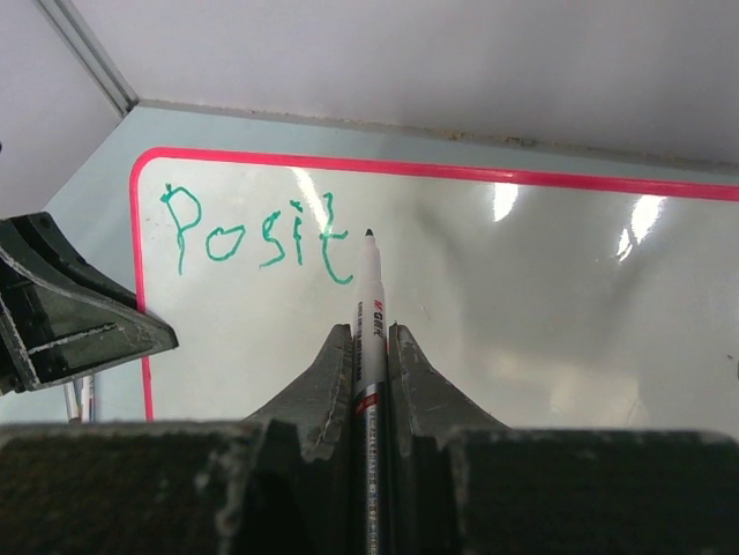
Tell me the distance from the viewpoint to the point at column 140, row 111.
30.0 in
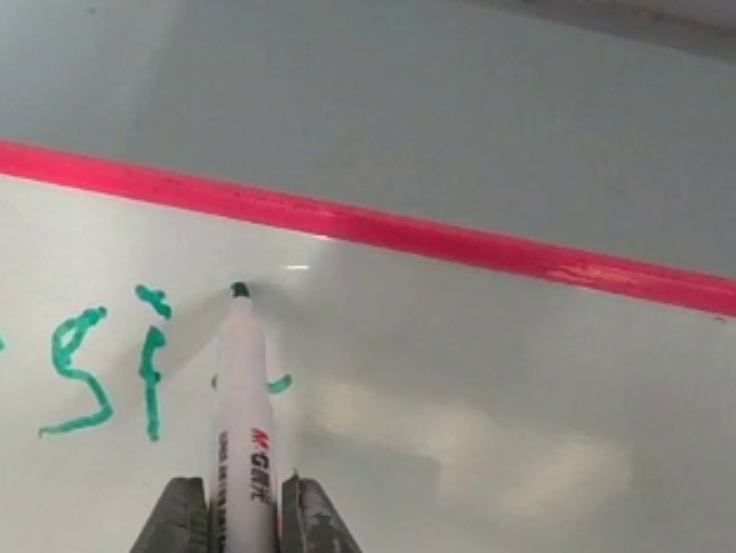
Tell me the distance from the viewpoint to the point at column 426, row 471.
7.8 in
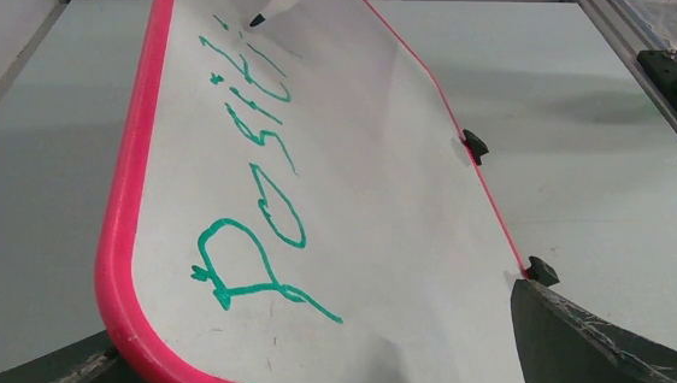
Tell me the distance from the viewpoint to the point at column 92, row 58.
24.3 in
